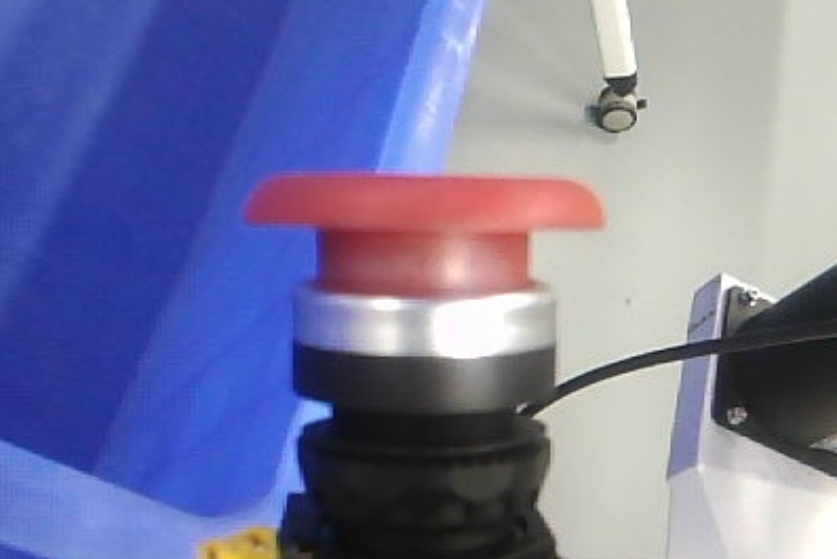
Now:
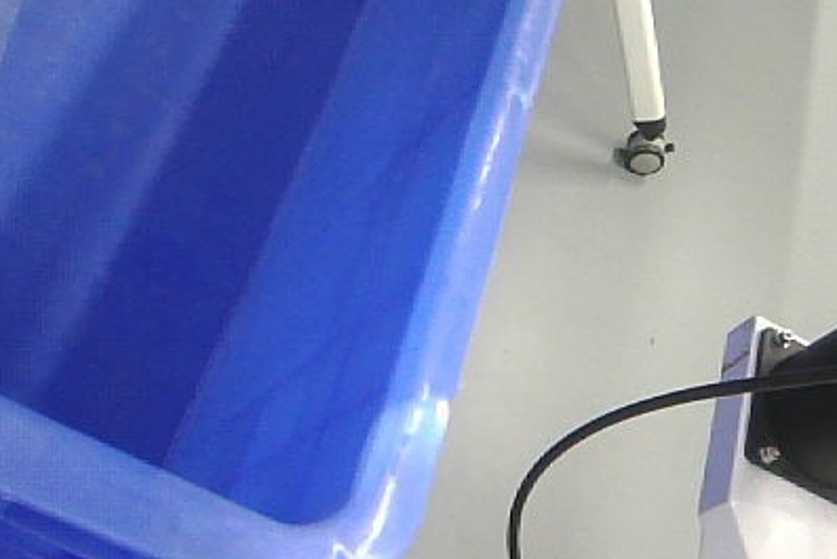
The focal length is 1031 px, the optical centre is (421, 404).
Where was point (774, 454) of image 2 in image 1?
[742, 415]
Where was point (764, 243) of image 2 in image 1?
[738, 198]
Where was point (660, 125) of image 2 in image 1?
[632, 81]
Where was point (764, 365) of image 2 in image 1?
[730, 325]
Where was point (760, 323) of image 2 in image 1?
[726, 281]
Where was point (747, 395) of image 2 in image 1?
[714, 356]
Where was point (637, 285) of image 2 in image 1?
[612, 245]
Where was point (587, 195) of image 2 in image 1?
[559, 153]
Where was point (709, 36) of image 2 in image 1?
out of view
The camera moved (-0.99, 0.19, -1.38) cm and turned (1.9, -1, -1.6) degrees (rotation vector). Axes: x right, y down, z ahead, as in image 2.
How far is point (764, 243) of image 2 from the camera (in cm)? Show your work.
Same point in image 1: (738, 198)
Lens distortion: small
Corrected for the turn = (738, 198) rotated by (-1.9, 1, 1.6) degrees = (761, 241)
Parallax in x = 761 − 764 = -3 px, too small to triangulate
Estimated depth ≈ 175.7 cm
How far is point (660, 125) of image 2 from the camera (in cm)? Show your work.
Same point in image 1: (632, 81)
Lens distortion: small
Corrected for the turn = (632, 81) rotated by (-1.9, 1, 1.6) degrees = (657, 123)
Parallax in x = 657 − 660 = -3 px, too small to triangulate
Estimated depth ≈ 169.7 cm
